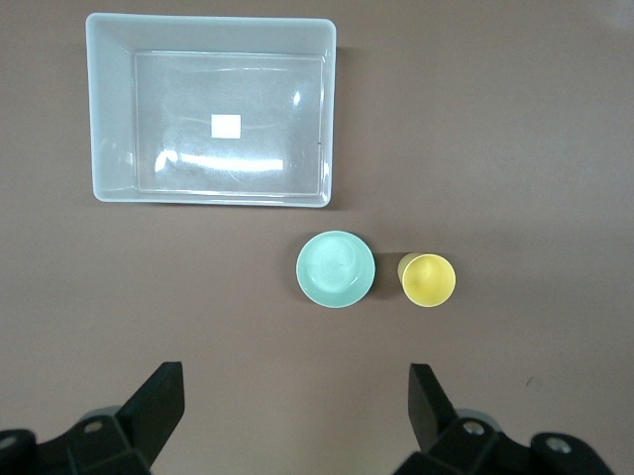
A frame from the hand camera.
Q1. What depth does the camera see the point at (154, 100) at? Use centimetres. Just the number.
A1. 59.4

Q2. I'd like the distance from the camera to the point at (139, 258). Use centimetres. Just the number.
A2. 62.5

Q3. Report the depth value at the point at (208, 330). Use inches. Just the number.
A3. 25.2

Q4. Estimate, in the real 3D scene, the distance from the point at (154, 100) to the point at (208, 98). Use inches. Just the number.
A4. 3.4

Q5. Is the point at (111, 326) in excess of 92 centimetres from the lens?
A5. nope

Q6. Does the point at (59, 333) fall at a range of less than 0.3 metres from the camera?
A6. nope

